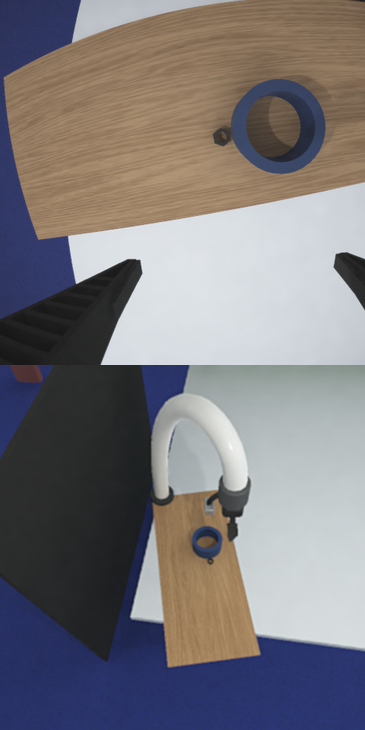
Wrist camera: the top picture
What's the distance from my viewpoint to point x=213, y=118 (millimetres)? 294 millimetres
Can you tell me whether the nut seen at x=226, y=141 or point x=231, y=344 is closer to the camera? The nut seen at x=226, y=141
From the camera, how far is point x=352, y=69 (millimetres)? 255 millimetres
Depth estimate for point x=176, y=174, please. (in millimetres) 314 millimetres
